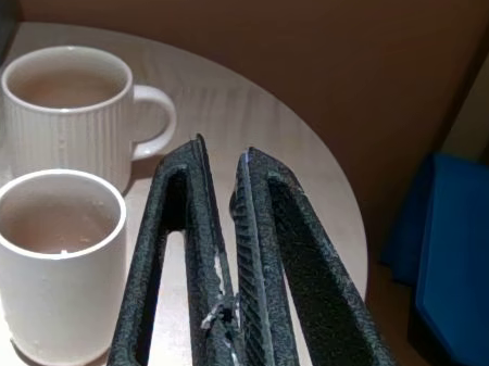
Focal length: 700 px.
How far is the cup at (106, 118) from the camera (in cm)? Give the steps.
Actual span ≈ 13.1 cm
Edges: (5, 103), (174, 129)
Apparent span = √((174 - 5)² + (129 - 103)²) = 171 px
Depth = focal length × actual span / apparent span = 700 × 13.1 / 171 = 53.6 cm
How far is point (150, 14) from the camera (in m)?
0.790
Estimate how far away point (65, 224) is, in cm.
41.0
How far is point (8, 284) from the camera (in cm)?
36.9
